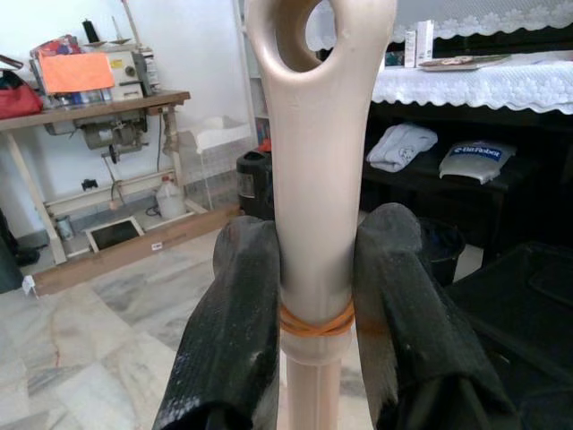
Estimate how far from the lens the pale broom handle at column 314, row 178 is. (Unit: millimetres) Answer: Approx. 78 millimetres
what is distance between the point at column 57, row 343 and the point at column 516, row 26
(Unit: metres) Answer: Approx. 1.815 metres
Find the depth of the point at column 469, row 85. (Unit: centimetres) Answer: Approx. 105.1 centimetres
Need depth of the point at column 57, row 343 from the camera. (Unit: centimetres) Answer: Approx. 124.1 centimetres
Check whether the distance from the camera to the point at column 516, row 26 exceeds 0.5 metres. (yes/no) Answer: Yes
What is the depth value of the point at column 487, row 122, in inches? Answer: Approx. 40.9 inches
